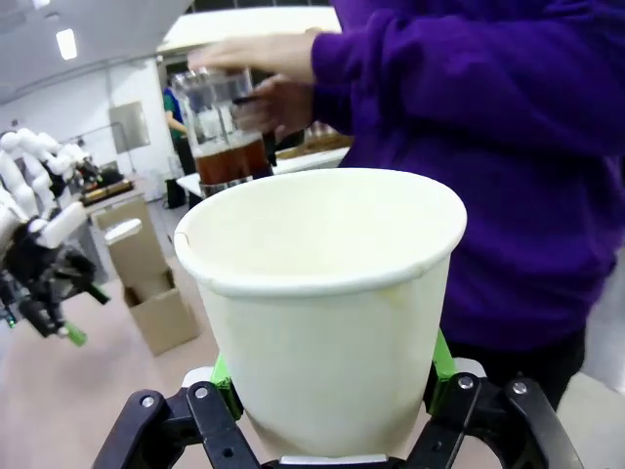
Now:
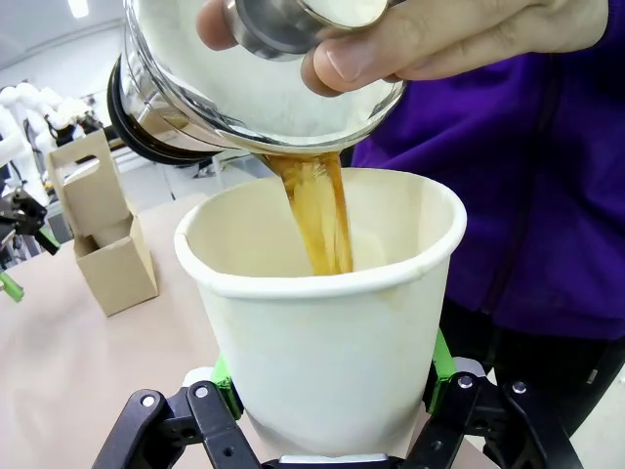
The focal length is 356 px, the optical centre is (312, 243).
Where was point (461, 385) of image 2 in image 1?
on the gripper
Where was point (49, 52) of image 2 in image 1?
[38, 93]
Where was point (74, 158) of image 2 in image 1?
[118, 221]
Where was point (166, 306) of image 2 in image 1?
[207, 344]
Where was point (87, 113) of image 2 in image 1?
[85, 159]
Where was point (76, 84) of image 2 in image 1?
[67, 126]
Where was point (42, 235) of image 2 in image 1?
[94, 289]
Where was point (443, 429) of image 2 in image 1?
on the gripper
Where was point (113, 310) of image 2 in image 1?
[159, 350]
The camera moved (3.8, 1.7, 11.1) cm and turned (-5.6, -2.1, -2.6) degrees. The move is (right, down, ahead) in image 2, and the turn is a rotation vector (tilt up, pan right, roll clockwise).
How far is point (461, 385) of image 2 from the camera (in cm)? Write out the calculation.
Match in image 1: it moves with the camera, so can't triangulate
Depth ≈ 9.3 cm
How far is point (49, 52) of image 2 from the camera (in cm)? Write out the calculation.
Match in image 1: (38, 93)
Lens distortion: too large to triangulate
Depth ≈ 404.5 cm
